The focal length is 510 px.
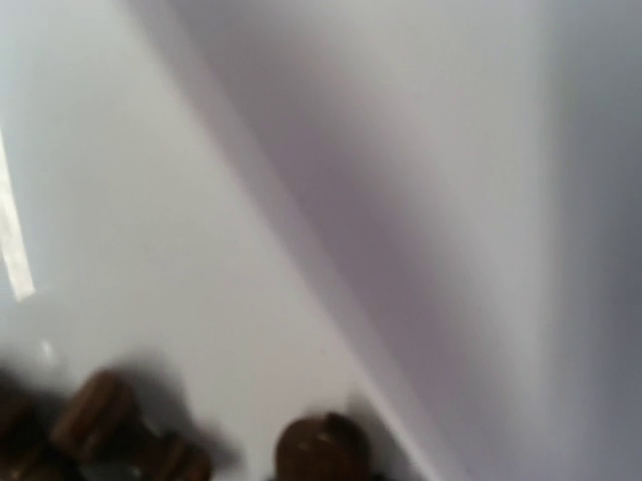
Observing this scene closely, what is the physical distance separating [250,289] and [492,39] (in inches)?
2.17

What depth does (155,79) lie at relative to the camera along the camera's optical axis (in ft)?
0.24

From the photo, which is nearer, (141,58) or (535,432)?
(141,58)

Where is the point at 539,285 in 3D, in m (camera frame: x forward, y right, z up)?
(0.085, 0.039, -0.008)

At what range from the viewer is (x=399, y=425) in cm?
8.9

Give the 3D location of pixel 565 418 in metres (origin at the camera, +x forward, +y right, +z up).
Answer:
(0.092, 0.049, -0.035)

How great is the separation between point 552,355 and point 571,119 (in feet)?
0.14

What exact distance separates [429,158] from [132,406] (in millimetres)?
65

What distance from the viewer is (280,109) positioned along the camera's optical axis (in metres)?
0.08

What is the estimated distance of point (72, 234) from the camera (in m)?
0.08

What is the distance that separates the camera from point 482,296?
8.4 centimetres

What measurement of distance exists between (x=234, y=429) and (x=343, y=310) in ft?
0.10

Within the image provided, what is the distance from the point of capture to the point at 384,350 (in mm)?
85

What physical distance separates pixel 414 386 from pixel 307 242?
3.2 cm

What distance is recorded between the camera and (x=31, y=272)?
0.262 feet

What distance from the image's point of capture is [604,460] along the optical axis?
95 millimetres

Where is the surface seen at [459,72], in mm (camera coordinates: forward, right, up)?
(75, 22, 26)

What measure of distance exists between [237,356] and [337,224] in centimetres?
2.8

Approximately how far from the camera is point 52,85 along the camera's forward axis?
0.07m
